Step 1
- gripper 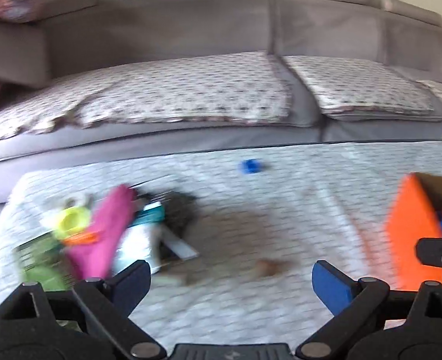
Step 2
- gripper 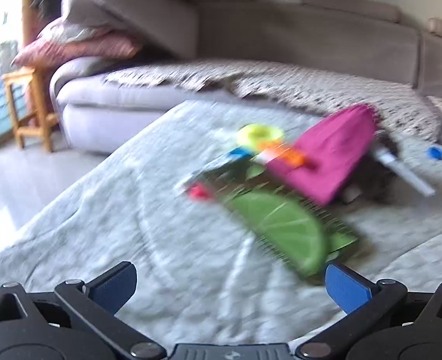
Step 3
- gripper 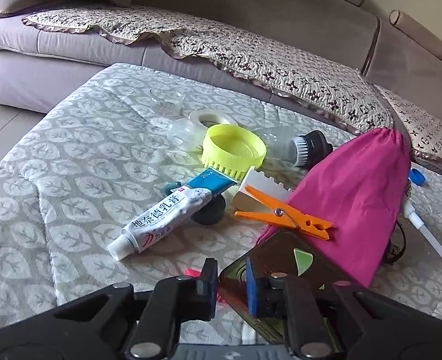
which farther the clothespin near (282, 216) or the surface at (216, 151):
the surface at (216, 151)
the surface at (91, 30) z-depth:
0.62 metres
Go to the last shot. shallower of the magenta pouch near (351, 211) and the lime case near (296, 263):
the lime case
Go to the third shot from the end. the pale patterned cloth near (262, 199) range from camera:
0.37 metres
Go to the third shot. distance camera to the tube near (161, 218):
0.17 metres
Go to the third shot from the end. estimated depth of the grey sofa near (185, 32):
1.22 metres
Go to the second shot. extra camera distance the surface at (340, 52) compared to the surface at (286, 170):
0.93 metres
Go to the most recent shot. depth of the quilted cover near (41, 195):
0.17 metres
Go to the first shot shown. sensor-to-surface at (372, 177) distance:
0.40 metres
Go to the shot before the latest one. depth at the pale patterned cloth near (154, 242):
0.21 metres
